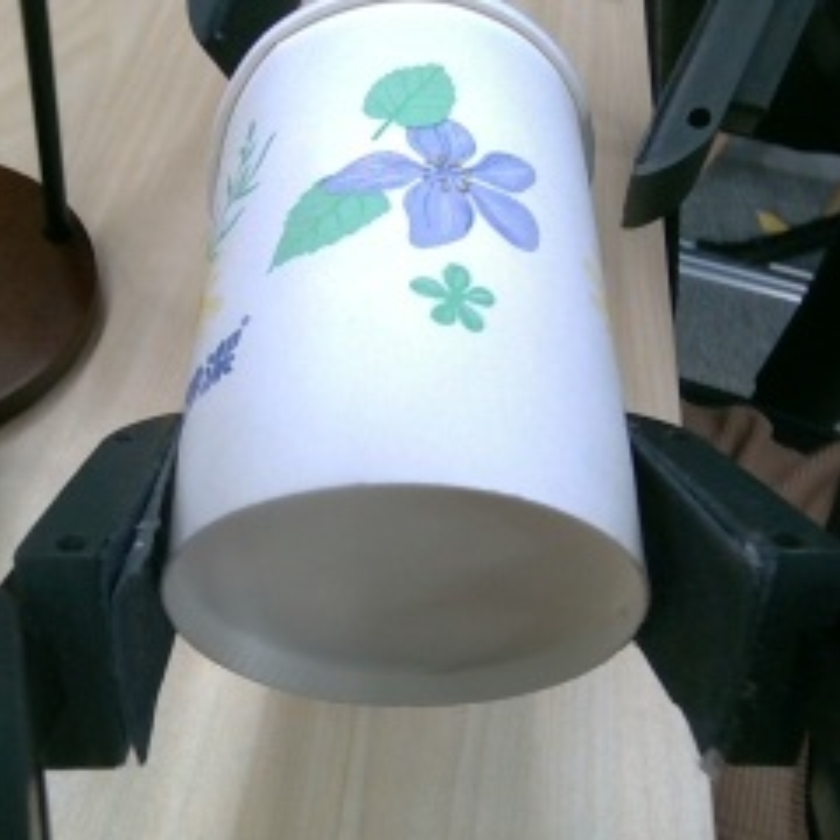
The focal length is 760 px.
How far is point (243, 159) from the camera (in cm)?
9.5
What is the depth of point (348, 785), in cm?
16.7
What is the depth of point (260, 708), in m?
0.173
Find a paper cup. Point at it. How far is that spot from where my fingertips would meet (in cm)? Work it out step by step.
Where the fingertips would meet: pixel (387, 470), depth ≈ 11.4 cm
Paper cup: pixel (407, 568), depth ≈ 7.0 cm
Ahead = object depth - fingertip depth = 7.0 - 11.4 = -4.4 cm
Right of the fingertips ≈ -0.2 cm
Down from the fingertips ≈ 0.6 cm
Distance = √(ahead² + right² + down²) = √((-4.4)² + (-0.2)² + 0.6²) = 4.4 cm
